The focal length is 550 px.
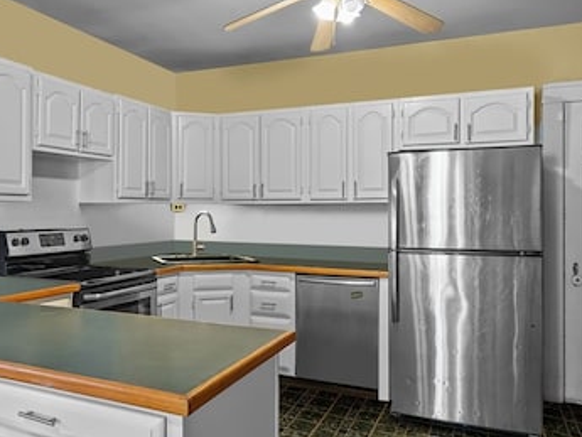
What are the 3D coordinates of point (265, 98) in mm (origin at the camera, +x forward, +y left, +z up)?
(4815, 238, 1056)

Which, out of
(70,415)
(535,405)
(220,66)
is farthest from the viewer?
(220,66)

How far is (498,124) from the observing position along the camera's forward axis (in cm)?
395

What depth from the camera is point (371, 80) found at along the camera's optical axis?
4521mm

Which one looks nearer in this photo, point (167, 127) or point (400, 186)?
point (400, 186)

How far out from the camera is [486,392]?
343cm

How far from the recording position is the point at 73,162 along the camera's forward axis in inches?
144

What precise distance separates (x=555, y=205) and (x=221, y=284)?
243cm

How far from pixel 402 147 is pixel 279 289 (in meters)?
1.37

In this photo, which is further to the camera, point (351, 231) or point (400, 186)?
point (351, 231)

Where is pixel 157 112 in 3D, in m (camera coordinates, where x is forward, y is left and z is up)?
(4.25, 1.07, 0.85)

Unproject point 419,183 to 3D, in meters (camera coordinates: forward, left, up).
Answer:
(3.56, -0.78, 0.22)

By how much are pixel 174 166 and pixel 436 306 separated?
7.61ft

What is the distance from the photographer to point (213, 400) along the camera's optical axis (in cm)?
135

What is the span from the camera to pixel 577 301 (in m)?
4.10

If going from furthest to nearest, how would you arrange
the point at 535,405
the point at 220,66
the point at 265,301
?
the point at 220,66 → the point at 265,301 → the point at 535,405

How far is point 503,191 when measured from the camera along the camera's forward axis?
343 cm

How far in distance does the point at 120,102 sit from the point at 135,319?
233 cm

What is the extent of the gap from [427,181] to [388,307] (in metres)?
0.88

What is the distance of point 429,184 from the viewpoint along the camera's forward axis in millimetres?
3533

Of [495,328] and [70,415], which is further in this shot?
[495,328]

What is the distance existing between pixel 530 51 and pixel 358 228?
177 centimetres

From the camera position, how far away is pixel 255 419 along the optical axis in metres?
1.57
